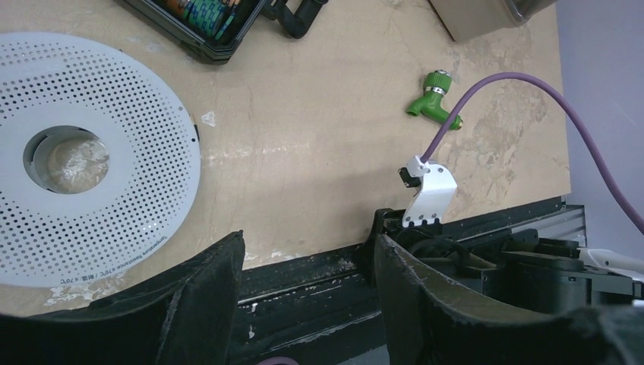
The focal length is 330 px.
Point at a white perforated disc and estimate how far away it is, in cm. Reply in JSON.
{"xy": [74, 236], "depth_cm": 25.6}
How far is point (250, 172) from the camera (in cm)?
39.1
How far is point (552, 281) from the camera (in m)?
0.24
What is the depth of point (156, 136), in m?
0.29
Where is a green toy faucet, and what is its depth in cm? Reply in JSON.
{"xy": [425, 106], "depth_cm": 50.0}
